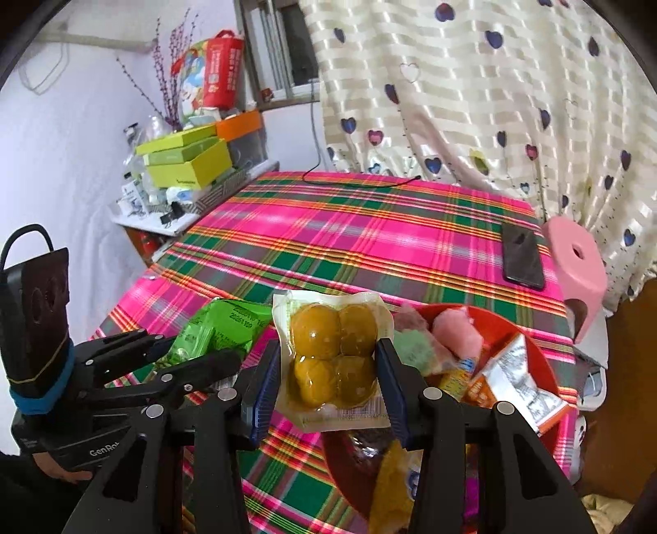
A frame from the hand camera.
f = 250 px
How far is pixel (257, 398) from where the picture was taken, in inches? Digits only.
3.0
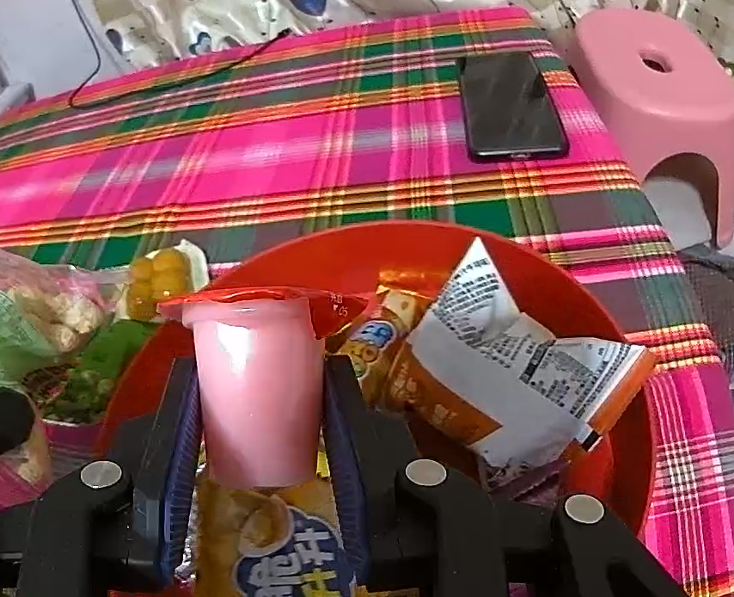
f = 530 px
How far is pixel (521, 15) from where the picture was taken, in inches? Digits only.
20.9
